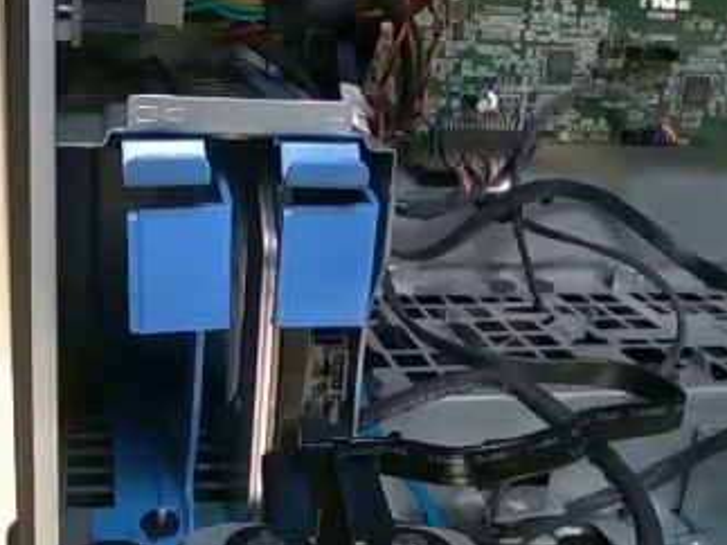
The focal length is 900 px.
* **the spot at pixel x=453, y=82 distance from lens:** 32.4 centimeters
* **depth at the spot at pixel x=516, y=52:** 32.7 centimeters
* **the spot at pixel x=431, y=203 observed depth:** 33.2 centimeters
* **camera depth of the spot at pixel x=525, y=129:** 33.3 centimeters
